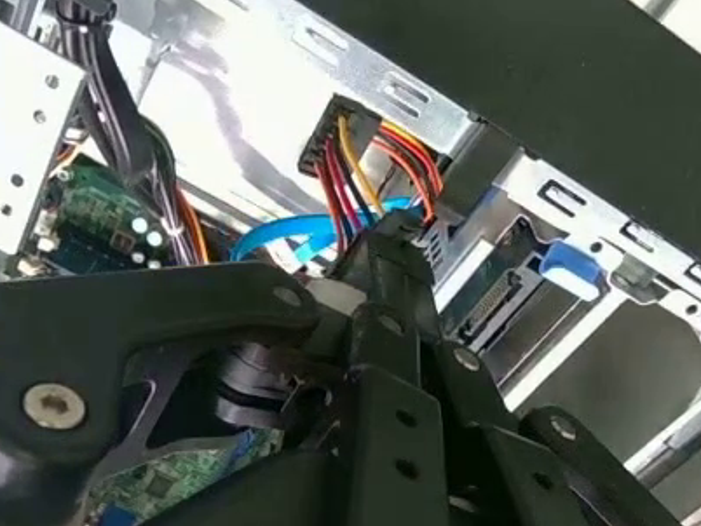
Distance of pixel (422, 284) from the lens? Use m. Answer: 0.152 metres.
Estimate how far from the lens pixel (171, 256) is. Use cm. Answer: 35.3 centimetres.
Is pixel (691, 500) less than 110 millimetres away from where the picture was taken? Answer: No.
